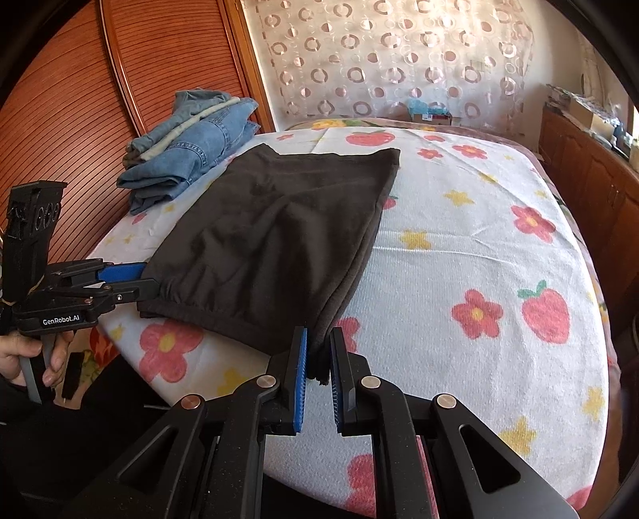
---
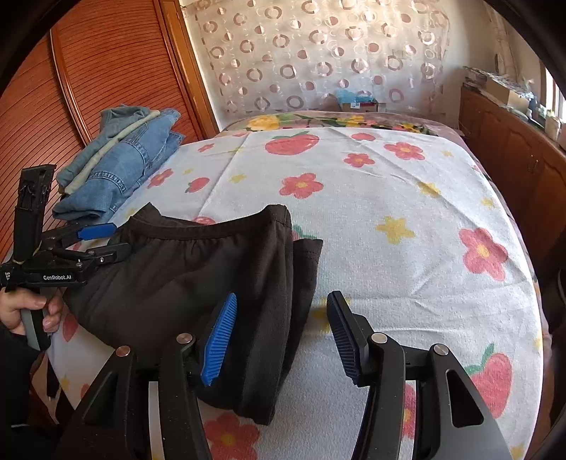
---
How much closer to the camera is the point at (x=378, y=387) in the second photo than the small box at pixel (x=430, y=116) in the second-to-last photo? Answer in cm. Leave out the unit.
137.8
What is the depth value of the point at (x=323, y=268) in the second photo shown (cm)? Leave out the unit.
14.9
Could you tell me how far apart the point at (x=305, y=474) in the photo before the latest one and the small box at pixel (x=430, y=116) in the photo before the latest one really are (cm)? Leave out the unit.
202.5
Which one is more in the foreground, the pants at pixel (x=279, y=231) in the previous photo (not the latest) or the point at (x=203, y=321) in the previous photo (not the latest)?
point at (x=203, y=321) in the previous photo (not the latest)
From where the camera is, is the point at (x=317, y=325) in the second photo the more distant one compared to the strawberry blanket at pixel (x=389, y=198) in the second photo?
no
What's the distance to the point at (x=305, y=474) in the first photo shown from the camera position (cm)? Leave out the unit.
9.6
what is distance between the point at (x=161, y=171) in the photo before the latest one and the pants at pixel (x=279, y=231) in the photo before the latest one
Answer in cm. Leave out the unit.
25.2
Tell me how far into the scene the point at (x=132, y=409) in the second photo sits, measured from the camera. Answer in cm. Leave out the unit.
4.3
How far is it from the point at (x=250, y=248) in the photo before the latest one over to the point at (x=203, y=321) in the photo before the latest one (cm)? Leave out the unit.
7.2
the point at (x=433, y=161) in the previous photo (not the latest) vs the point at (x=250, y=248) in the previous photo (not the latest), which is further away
point at (x=433, y=161) in the previous photo (not the latest)
